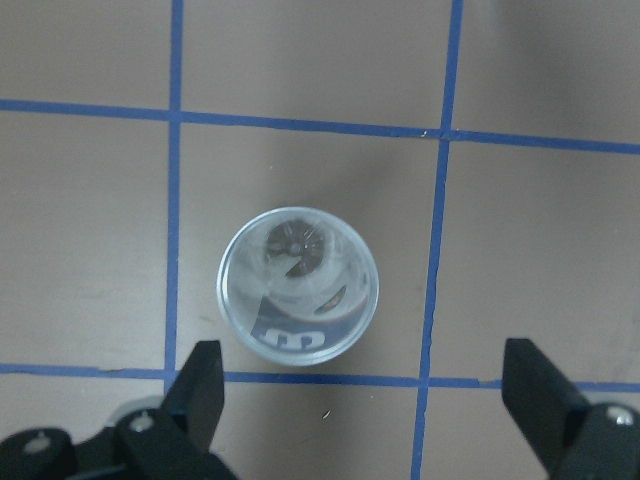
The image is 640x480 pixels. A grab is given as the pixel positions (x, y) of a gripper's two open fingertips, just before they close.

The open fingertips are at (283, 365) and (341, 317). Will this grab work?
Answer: No

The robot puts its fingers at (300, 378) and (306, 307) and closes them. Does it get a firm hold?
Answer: Yes

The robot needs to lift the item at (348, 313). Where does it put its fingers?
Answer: [[311, 305], [313, 377]]

